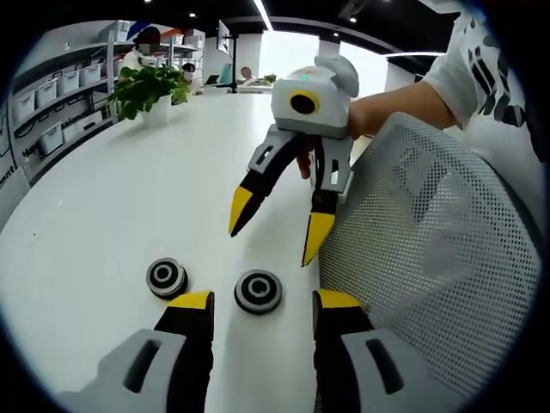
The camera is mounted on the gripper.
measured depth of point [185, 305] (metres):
0.084
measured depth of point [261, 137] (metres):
0.487
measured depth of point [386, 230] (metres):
0.172
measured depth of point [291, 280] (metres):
0.181
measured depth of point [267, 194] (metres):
0.194
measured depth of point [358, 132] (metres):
0.209
